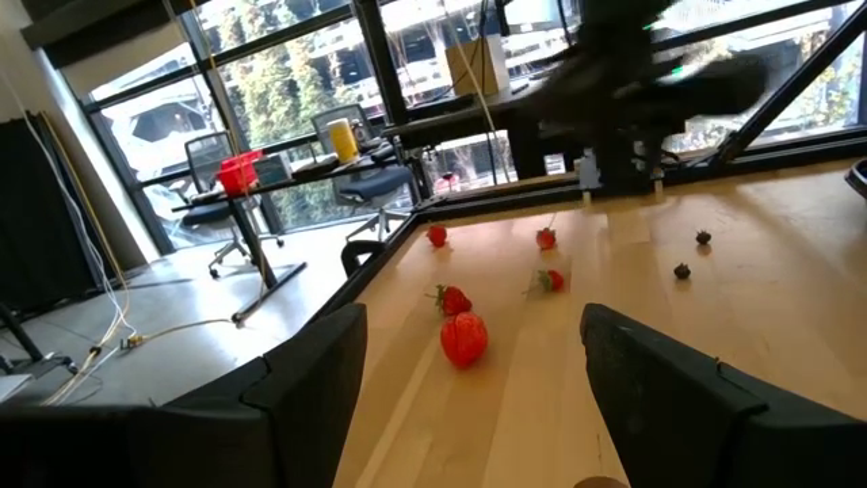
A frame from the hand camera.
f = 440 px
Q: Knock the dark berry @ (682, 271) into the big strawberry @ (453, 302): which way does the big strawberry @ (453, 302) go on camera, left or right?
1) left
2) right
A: 1
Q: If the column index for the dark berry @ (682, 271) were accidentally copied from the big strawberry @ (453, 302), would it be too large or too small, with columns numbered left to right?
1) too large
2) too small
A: 2
